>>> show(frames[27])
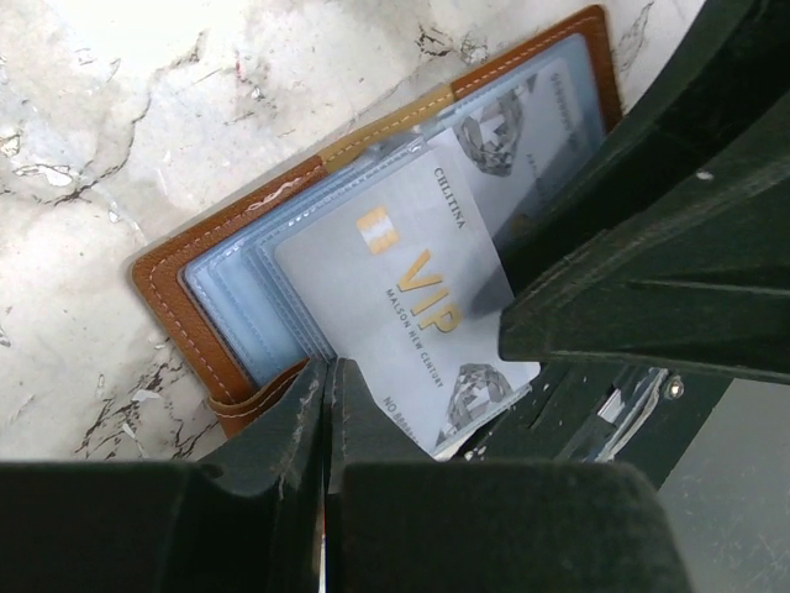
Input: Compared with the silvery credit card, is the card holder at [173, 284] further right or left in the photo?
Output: Left
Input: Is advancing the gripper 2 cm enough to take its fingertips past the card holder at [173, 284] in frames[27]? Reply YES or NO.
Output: YES
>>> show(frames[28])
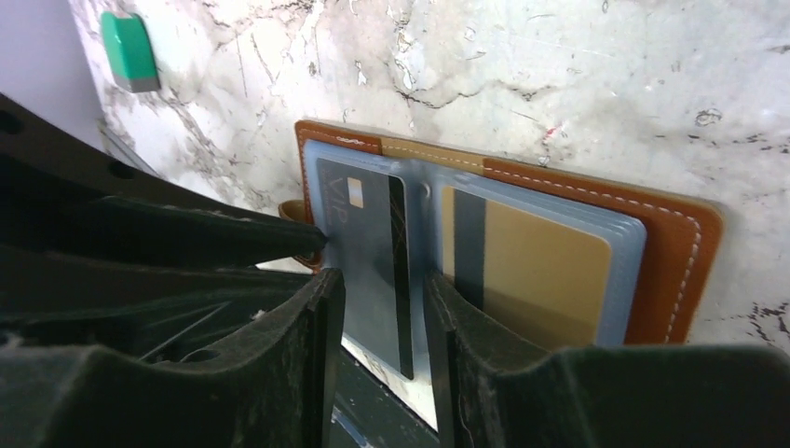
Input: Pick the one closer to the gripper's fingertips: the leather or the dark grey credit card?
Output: The dark grey credit card
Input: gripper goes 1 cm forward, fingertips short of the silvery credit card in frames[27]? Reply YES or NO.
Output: YES
